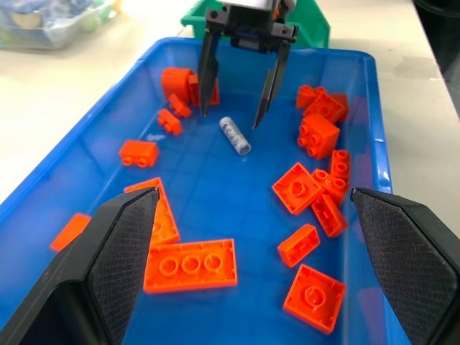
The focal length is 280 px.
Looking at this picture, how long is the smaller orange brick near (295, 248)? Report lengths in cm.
approx. 3 cm
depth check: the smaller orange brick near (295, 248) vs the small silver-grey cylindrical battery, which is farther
the small silver-grey cylindrical battery
